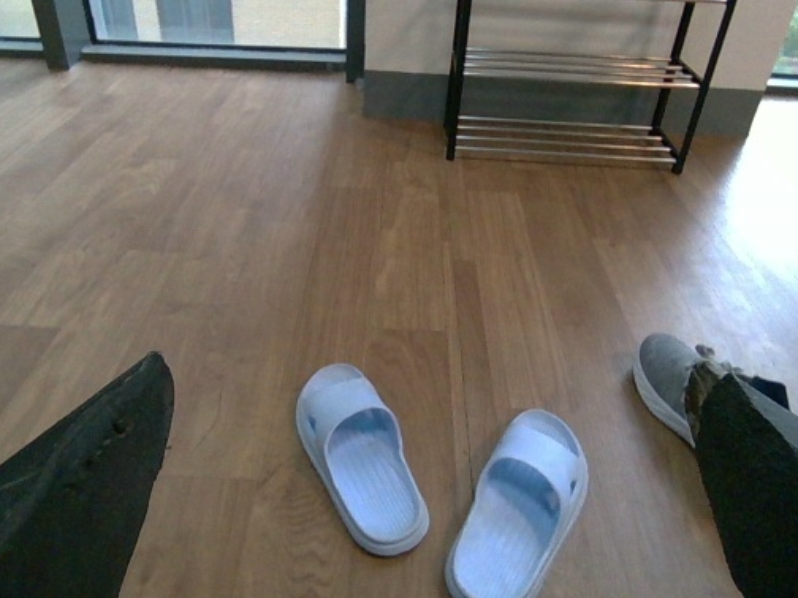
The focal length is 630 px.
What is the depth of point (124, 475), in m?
0.084
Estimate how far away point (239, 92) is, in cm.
166.2
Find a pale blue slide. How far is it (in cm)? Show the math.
Pixel: (352, 439)
Endpoints: (323, 481), (400, 440)
Apparent size = √((400 - 323)² + (481 - 440)²) = 87 px
Physical size ≈ 9.1 cm
Depth = focal length · physical size / apparent size = 630 · 9.1 / 87 = 65.9 cm
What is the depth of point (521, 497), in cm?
61.0
